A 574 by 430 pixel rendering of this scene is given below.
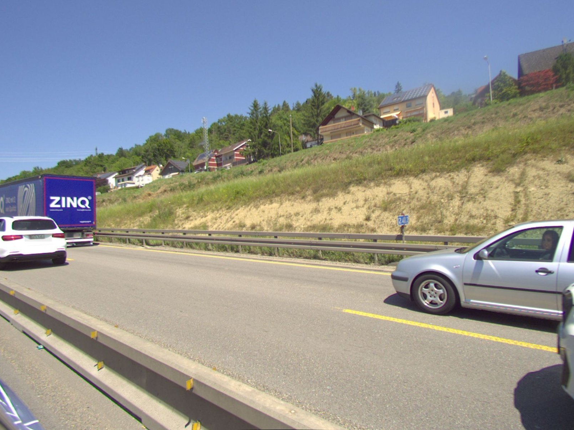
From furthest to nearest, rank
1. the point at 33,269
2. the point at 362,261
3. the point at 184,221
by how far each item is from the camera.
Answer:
the point at 184,221 > the point at 33,269 > the point at 362,261

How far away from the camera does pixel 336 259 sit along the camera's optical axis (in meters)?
11.3

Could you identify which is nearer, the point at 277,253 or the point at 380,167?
the point at 277,253

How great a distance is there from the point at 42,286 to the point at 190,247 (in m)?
8.86

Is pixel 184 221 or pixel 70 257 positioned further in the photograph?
pixel 184 221

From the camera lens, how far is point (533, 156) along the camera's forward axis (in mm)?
14673

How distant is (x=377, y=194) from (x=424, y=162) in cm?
295

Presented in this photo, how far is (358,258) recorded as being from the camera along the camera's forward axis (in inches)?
421

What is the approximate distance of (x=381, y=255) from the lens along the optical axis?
33.1 feet

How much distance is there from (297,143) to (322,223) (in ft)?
195

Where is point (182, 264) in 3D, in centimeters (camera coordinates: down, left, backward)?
(157, 340, -1157)

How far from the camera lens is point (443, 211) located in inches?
554

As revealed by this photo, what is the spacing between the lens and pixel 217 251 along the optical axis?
1528 centimetres

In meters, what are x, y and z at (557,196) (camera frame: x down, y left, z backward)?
(-0.63, -9.22, -12.21)

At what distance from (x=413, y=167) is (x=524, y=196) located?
18.2 ft

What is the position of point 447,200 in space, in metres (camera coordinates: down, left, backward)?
(-0.58, -6.58, -14.68)

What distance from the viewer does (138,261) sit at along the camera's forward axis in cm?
1281

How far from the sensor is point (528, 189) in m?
13.2

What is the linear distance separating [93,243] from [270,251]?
11539mm

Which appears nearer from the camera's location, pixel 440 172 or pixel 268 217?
pixel 440 172

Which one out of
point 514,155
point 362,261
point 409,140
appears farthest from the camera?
point 409,140

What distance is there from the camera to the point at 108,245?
20.6 m

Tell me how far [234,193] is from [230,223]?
3758mm
